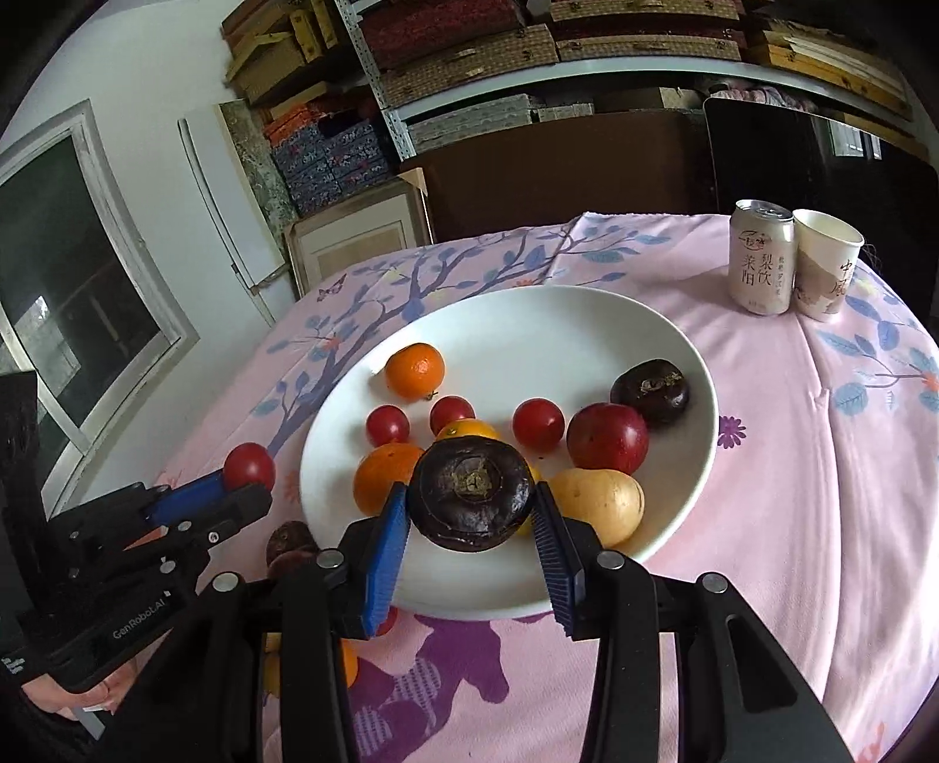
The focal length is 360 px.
**Question:** To pick up the dark round fruit, how wide is it across?
(A) 3.9 cm
(B) 2.1 cm
(C) 1.2 cm
**Answer:** A

**Question:** depth from camera for the dark round fruit
(A) 6.0 cm
(B) 11.2 cm
(C) 20.9 cm
**Answer:** B

